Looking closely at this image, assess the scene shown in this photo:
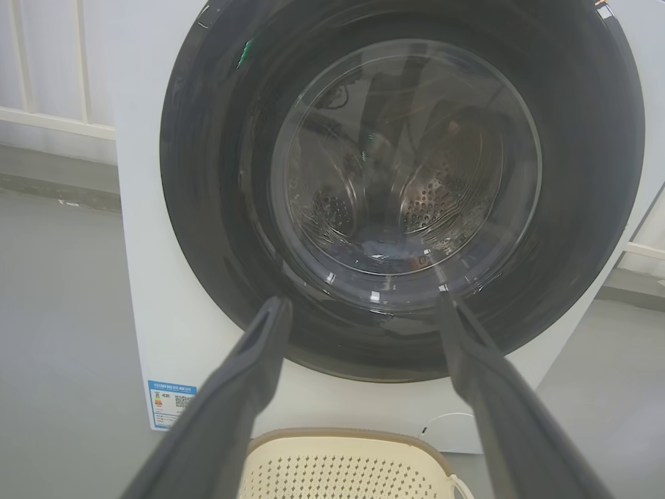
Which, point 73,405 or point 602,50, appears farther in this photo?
point 73,405

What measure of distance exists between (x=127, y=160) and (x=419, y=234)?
0.33 metres

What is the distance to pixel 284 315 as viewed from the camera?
0.320ft

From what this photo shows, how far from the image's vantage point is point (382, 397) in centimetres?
50.8

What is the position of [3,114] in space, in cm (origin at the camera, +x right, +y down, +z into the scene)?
(-107.0, -44.1, 118.6)

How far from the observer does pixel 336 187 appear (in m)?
0.40

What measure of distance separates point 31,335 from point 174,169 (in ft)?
2.10

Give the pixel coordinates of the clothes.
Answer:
[384, 247]

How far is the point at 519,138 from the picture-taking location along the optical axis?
346mm

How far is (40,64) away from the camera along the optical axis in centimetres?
111.1

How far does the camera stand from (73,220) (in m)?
1.12

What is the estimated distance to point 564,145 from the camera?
32.7 cm

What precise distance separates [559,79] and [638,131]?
0.10 m

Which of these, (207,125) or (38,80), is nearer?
(207,125)

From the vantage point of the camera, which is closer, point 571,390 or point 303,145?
point 303,145

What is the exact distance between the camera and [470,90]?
0.33 metres

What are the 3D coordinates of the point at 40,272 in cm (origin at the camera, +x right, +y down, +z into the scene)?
(-71.6, 5.7, 89.2)

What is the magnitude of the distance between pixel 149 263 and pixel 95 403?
14.40 inches
